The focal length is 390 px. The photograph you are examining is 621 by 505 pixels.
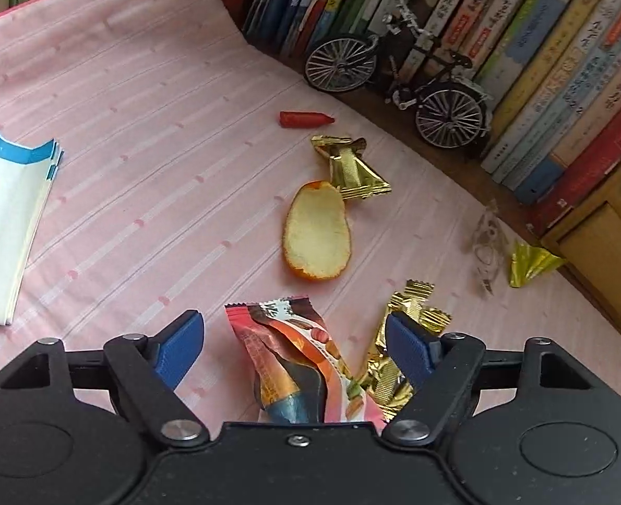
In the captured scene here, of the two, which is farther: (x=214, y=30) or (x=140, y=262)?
(x=214, y=30)

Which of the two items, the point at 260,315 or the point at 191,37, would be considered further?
the point at 191,37

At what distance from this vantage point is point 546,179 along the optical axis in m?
0.327

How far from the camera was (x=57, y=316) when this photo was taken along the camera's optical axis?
165 millimetres

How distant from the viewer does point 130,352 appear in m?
0.087

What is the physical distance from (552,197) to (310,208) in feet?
0.805

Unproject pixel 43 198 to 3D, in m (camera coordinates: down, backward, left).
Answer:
(-0.028, -0.184, 0.153)

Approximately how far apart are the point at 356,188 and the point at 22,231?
20.8cm

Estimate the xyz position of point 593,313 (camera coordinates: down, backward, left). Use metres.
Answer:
(0.066, -0.307, -0.278)

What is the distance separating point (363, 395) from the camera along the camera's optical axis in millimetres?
166

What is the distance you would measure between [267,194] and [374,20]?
19.8 centimetres

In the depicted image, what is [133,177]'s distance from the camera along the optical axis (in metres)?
0.219

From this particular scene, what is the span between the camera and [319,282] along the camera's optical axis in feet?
0.744

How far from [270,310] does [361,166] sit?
12.5 centimetres

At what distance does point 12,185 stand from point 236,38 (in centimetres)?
24.1

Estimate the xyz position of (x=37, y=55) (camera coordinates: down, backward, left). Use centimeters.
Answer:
(-14.9, -21.8, 21.2)

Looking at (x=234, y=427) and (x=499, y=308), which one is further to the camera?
(x=499, y=308)

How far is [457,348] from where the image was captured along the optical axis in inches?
3.81

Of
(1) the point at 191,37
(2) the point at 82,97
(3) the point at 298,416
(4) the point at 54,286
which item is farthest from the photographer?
(1) the point at 191,37

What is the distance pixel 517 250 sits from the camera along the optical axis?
29.2 cm

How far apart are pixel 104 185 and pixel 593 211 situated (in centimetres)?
39.1

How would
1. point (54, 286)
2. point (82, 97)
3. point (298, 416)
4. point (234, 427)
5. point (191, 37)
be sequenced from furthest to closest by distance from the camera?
point (191, 37)
point (82, 97)
point (54, 286)
point (298, 416)
point (234, 427)

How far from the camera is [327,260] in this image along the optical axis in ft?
0.740
